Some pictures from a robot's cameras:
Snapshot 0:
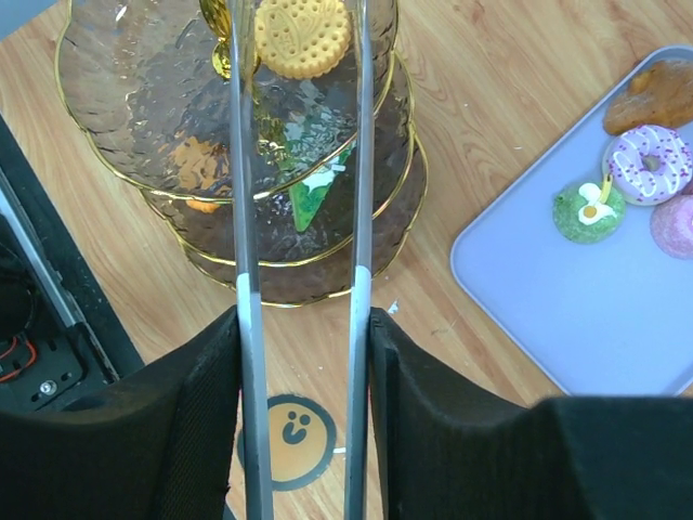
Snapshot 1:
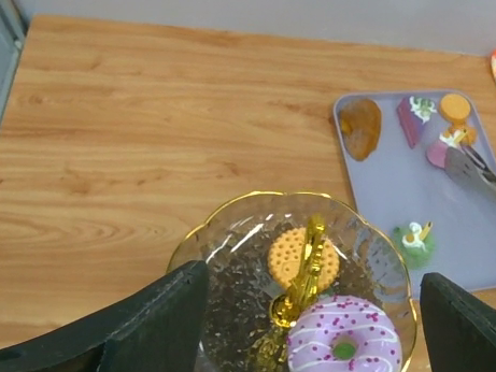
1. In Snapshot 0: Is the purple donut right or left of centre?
Right
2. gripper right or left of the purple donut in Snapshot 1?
Left
